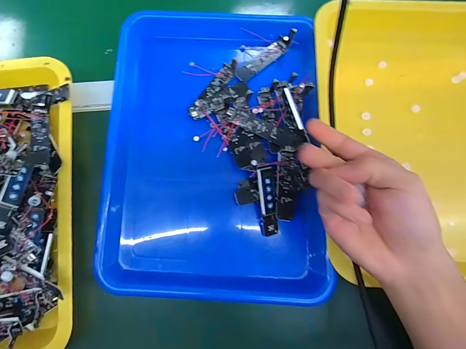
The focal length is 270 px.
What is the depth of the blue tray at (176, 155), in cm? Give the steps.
Endpoints: (213, 12), (213, 300)
Physical size ~ 33.8 cm
Apparent size = 300 - 12 = 288 px
Depth = focal length * physical size / apparent size = 270 * 33.8 / 288 = 31.7 cm
